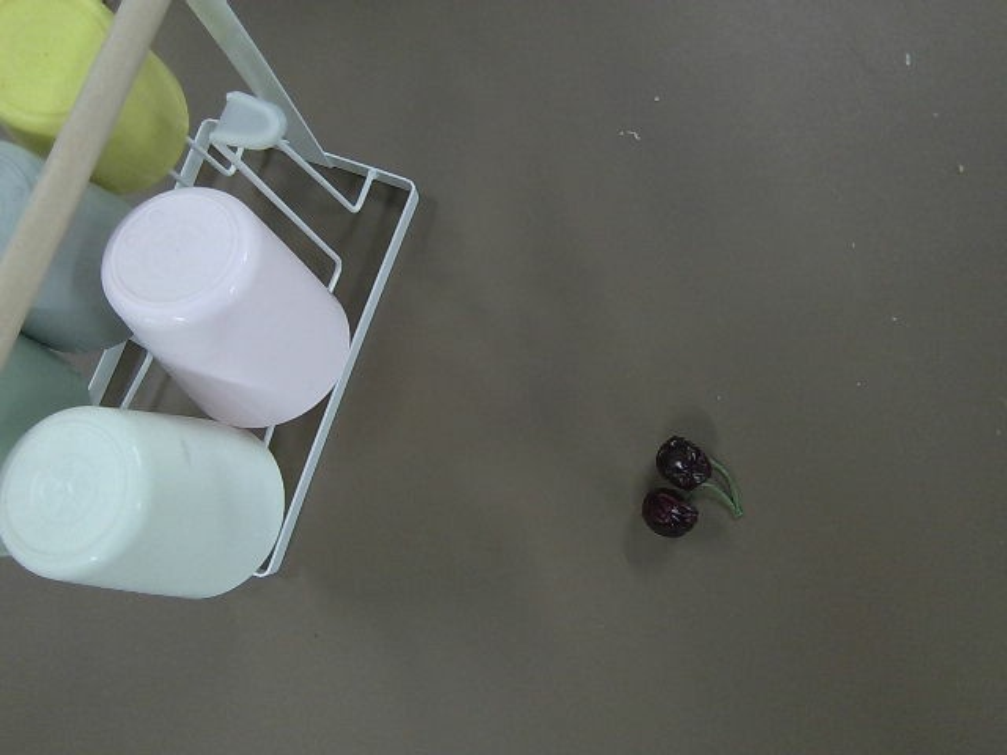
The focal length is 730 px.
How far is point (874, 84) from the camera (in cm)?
41.8
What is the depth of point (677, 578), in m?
0.376
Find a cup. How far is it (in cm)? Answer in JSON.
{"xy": [211, 291], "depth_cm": 24.3}
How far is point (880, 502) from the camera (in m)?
0.378
